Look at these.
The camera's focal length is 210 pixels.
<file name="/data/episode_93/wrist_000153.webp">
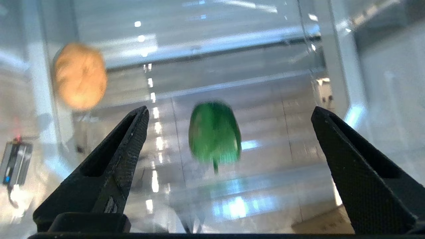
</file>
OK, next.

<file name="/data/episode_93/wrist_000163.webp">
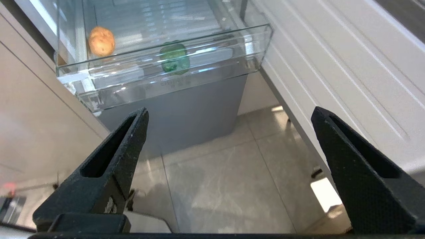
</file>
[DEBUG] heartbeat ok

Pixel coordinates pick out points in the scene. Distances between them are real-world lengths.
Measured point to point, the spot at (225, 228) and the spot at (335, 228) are 22.0 inches apart.
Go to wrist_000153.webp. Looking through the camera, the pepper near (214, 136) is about 10.2 inches away.
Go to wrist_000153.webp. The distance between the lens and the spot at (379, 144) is 12.6 inches.
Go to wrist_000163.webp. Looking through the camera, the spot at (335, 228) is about 42.1 inches away.
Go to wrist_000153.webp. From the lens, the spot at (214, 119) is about 10.4 inches away.
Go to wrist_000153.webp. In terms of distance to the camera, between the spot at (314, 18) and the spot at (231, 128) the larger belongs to the spot at (314, 18).
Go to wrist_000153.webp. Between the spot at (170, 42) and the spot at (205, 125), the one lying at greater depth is the spot at (170, 42).
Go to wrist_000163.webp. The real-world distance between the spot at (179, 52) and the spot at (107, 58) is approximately 6.2 inches.
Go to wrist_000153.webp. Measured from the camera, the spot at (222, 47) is 15.1 inches away.
